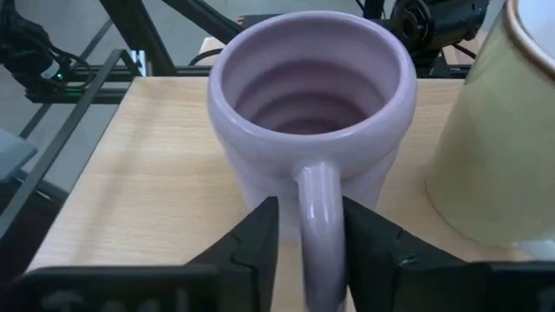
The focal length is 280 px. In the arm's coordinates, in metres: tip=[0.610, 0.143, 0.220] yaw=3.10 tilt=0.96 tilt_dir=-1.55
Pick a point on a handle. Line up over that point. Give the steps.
Handle: at (318, 177)
Where the gripper would land: (306, 205)
Error right in the picture ≈ 0.003 m
Error up in the picture ≈ -0.002 m
Picture right, in the arm's axes = (cos(yaw), sin(yaw)) = (cos(3.10), sin(3.10)) = (-0.999, 0.042)
Picture up, in the arm's axes = (-sin(yaw), cos(yaw)) = (-0.042, -0.999)
Move = error right × picture right + error up × picture up = 0.003 × (-0.999, 0.042) + (-0.002) × (-0.042, -0.999) = (-0.003, 0.002) m
Goal = tip + move = (0.610, 0.143) + (-0.003, 0.002) = (0.607, 0.145) m
Length of the move = √((-0.003)² + 0.002²) = 0.004 m
Lined up to begin with (within 0.02 m)? 0.004 < 0.02, so yes
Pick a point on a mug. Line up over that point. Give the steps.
Mug: at (490, 181)
Where the gripper would land: (306, 205)
Error right in the picture ≈ 0.085 m
Error up in the picture ≈ 0.018 m
Picture right, in the arm's axes = (cos(yaw), sin(yaw)) = (cos(3.10), sin(3.10)) = (-0.999, 0.042)
Picture up, in the arm's axes = (-sin(yaw), cos(yaw)) = (-0.042, -0.999)
Move = error right × picture right + error up × picture up = 0.085 × (-0.999, 0.042) + 0.018 × (-0.042, -0.999) = (-0.086, -0.014) m
Goal = tip + move = (0.610, 0.143) + (-0.086, -0.014) = (0.524, 0.129) m
Length of the move = √((-0.086)² + (-0.014)²) = 0.087 m
Lined up to begin with (within 0.02 m)? 0.087 ≥ 0.02, so no
